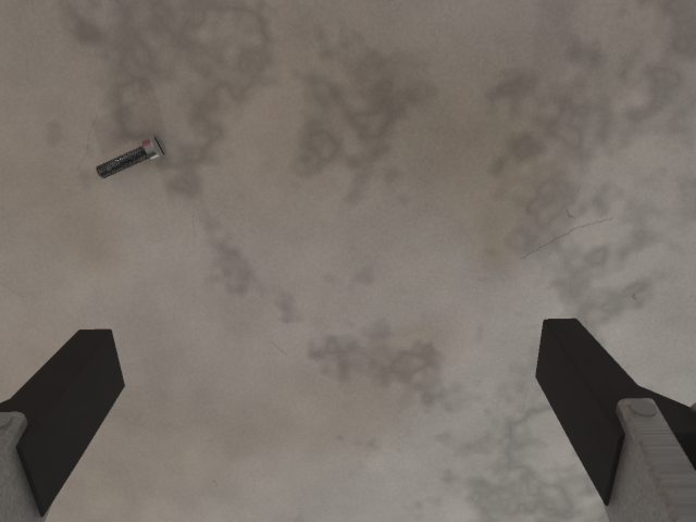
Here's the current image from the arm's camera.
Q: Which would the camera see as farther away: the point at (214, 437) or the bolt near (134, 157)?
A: The point at (214, 437)
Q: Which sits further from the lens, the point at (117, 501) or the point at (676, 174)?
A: The point at (117, 501)
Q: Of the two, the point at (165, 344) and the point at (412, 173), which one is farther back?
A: The point at (165, 344)
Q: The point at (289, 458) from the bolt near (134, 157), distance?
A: 11.6 cm
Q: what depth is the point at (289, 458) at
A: 19.2 cm
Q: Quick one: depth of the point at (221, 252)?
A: 16.4 cm
